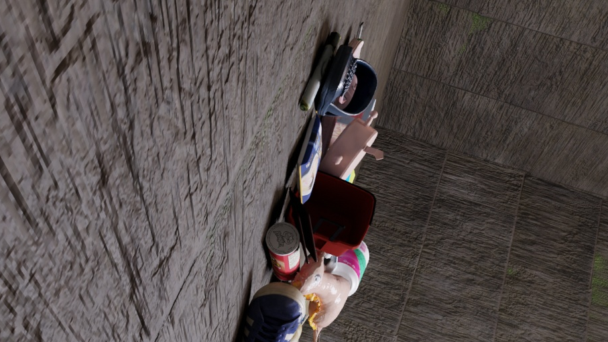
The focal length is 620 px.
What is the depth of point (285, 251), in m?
1.008
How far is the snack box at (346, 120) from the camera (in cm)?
129.7
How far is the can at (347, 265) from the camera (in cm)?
142.5
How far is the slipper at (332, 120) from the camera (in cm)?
114.8
